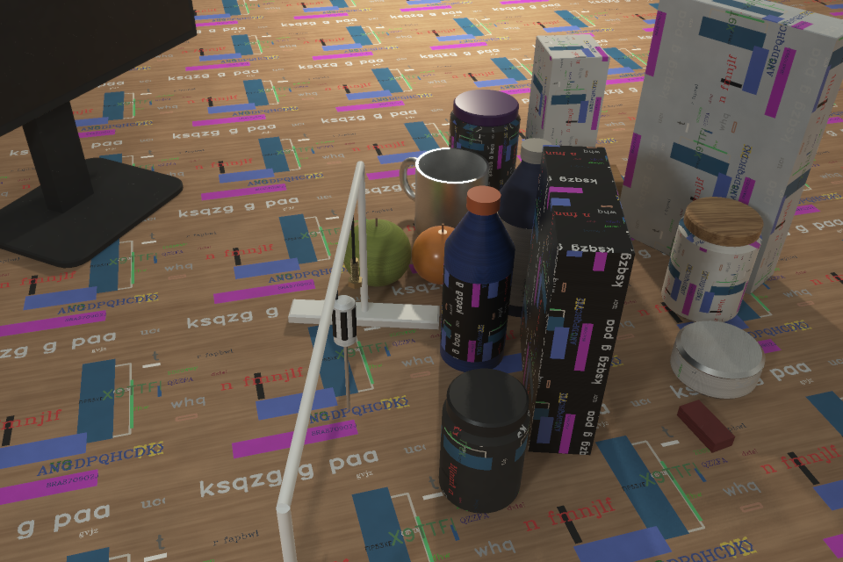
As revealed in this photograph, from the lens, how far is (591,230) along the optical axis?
0.597m

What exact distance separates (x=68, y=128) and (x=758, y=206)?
807mm

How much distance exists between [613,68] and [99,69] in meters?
0.888

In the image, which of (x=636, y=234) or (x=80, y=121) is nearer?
(x=636, y=234)

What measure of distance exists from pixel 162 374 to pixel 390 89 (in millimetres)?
731

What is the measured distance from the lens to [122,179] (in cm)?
106.1

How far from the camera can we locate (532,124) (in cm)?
99.3

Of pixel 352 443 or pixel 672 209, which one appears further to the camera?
pixel 672 209

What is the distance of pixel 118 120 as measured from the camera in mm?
1225

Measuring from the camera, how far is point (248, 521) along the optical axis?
0.644 m

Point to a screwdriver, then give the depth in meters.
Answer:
[345, 331], 0.614 meters

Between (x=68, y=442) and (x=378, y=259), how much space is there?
34.9cm

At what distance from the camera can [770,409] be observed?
2.484 feet

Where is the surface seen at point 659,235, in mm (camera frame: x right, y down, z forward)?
(289, -55, 957)

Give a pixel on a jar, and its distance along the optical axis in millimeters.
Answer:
(712, 259), 804 millimeters

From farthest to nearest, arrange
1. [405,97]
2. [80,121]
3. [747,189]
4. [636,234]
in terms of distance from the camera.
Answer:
1. [405,97]
2. [80,121]
3. [636,234]
4. [747,189]

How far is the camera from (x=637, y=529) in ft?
2.117

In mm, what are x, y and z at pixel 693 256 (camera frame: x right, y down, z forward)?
(280, -25, 816)

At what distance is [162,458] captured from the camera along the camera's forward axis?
694mm
